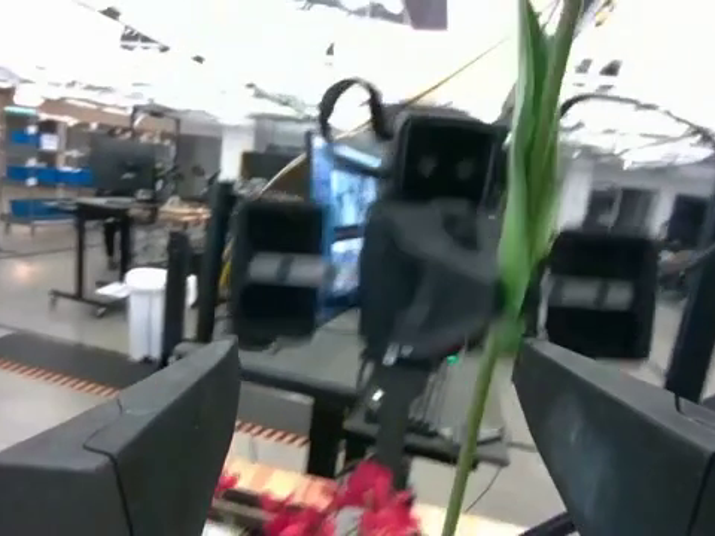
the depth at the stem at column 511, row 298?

13.8 cm

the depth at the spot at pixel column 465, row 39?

419.4 cm

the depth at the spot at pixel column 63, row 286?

480.9 cm

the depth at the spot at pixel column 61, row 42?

481.8 cm

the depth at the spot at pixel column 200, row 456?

8.2 cm

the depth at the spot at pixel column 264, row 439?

253.2 cm

